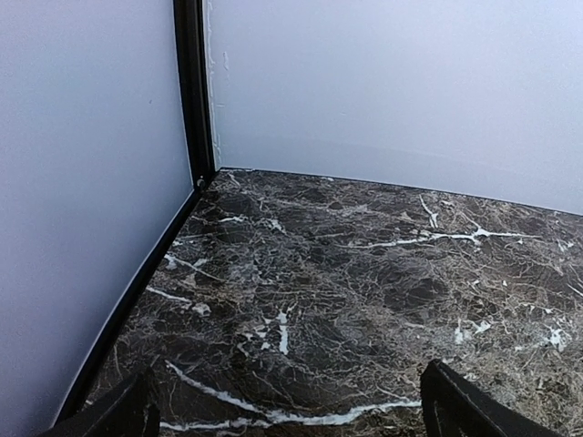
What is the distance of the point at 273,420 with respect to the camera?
17.6 centimetres

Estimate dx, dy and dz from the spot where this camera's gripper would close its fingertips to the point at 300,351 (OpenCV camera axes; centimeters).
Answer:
(1.0, 4.5, 12.8)

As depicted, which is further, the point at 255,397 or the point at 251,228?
the point at 251,228

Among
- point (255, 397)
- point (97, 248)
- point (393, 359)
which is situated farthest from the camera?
point (97, 248)

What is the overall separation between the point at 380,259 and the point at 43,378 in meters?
0.326

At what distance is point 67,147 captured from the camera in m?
0.210

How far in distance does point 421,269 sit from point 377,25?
0.293 m

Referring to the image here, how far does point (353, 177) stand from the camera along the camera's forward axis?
17.83 inches

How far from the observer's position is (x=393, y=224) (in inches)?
13.57

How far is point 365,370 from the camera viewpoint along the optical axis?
0.676 feet

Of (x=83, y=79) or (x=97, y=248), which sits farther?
(x=97, y=248)

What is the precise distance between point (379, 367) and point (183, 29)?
1.433 ft

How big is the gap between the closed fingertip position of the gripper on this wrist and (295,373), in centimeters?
12.6

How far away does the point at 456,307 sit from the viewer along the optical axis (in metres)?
0.248

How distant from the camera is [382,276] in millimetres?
281

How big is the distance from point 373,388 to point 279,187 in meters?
0.274

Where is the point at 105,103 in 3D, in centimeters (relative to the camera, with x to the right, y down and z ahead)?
(-16.9, -11.0, 24.9)

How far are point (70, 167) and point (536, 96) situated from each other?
0.561 m

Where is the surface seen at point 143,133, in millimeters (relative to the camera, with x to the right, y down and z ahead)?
(-160, -99, 325)

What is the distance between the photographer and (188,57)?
1.215ft

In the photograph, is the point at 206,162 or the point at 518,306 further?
the point at 206,162

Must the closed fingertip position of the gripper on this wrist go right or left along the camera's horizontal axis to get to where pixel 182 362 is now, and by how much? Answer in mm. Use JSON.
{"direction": "left", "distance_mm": 77}

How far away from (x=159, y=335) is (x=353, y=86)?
0.361 metres

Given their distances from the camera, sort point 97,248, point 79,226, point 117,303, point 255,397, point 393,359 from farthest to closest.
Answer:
point 117,303 → point 97,248 → point 79,226 → point 393,359 → point 255,397

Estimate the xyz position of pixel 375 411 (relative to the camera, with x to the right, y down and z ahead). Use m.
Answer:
(0.063, 0.130, 0.180)

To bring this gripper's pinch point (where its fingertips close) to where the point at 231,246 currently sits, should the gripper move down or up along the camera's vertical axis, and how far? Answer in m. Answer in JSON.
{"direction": "up", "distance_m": 0.027}

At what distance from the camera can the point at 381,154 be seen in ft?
1.387
